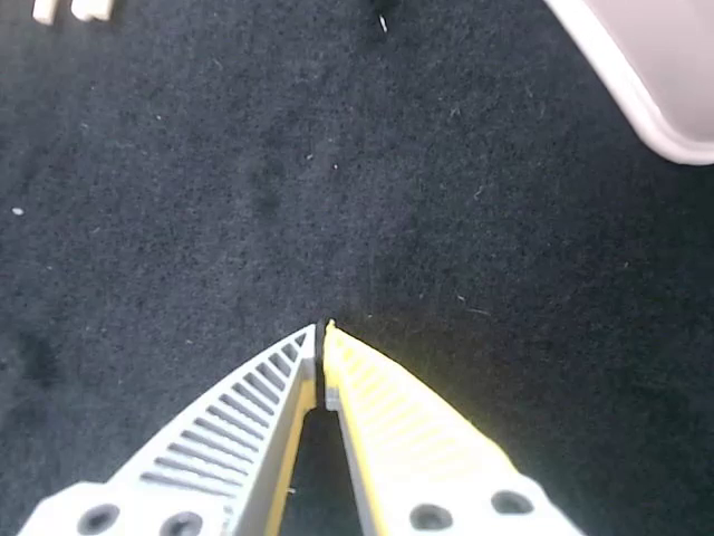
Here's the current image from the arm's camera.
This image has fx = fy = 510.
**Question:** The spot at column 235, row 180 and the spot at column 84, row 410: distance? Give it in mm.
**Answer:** About 74 mm.

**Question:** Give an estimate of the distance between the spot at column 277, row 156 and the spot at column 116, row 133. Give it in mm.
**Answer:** Just about 45 mm.

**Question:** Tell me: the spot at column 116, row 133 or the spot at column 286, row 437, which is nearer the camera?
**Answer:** The closer one is the spot at column 286, row 437.

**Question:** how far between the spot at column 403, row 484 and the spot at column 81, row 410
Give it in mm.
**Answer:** The distance is about 100 mm.

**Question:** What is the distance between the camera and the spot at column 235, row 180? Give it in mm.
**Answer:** 141 mm, roughly.

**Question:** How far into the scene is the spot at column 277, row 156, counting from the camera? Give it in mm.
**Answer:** Maybe 141 mm.

